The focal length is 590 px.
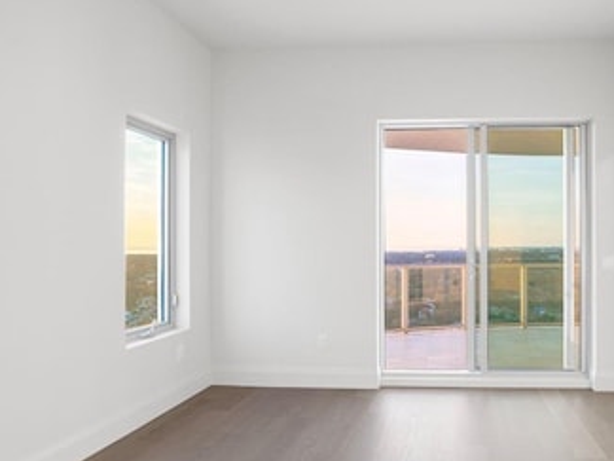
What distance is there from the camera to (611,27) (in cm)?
438

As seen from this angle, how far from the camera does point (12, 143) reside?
3177mm

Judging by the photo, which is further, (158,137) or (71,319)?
(158,137)

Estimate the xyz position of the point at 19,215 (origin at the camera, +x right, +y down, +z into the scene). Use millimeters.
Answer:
(-1352, -69, 3214)

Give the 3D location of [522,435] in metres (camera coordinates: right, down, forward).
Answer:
(1.40, 1.33, 3.64)

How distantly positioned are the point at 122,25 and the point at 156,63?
0.47 meters

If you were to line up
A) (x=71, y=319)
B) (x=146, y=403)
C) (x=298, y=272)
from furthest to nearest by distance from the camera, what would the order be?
(x=298, y=272), (x=146, y=403), (x=71, y=319)

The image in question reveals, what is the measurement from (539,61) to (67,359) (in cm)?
411

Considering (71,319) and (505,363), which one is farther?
(505,363)

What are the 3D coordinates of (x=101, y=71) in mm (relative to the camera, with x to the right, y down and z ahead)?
(-1199, -960, 3931)

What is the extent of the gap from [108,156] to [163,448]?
1.82m

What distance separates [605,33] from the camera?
4.52 m

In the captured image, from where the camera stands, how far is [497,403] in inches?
175

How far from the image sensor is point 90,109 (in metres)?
3.82

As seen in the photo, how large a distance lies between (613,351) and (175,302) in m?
3.66

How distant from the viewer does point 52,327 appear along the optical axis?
343cm

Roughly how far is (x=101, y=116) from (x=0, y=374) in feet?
5.30

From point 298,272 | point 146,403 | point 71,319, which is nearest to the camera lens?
point 71,319

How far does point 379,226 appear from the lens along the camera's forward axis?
17.0ft

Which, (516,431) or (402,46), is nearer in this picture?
(516,431)

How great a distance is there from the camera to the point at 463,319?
5.17 meters

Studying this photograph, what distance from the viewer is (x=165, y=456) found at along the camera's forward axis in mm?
3664

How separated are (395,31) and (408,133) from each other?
37.6 inches
